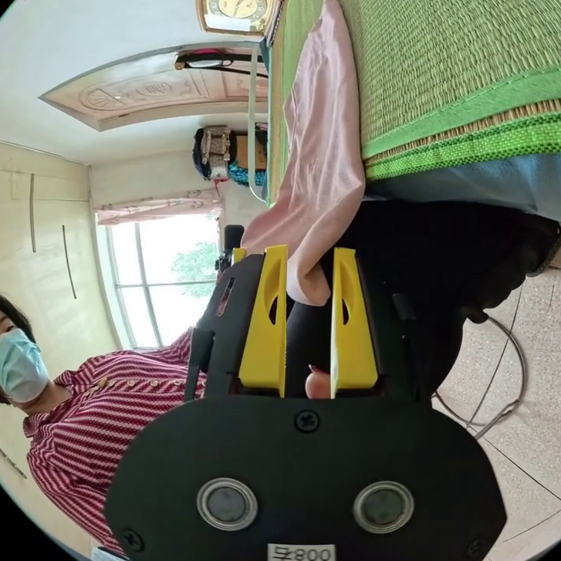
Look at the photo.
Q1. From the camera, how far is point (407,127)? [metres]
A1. Maybe 0.102 metres.

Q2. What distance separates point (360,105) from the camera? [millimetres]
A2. Estimated at 151 millimetres.

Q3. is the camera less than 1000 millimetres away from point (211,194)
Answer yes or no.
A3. No

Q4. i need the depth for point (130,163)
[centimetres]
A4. It's roughly 249.9 centimetres from the lens.

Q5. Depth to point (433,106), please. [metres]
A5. I'd estimate 0.075 metres.

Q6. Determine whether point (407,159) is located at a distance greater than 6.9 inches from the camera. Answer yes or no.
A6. No

